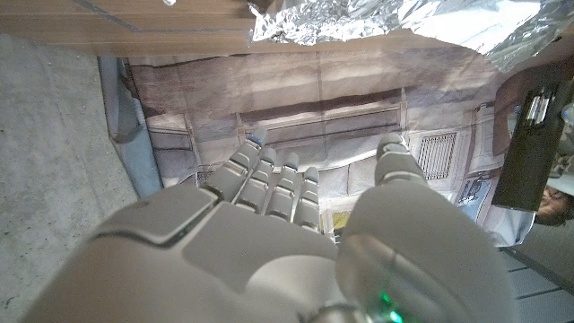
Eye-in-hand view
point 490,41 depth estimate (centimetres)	35
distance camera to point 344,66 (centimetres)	70
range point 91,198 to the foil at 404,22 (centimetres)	80
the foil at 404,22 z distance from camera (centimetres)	34
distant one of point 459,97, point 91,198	point 459,97
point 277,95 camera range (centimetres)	70
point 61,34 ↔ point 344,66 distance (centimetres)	71
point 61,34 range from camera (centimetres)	38
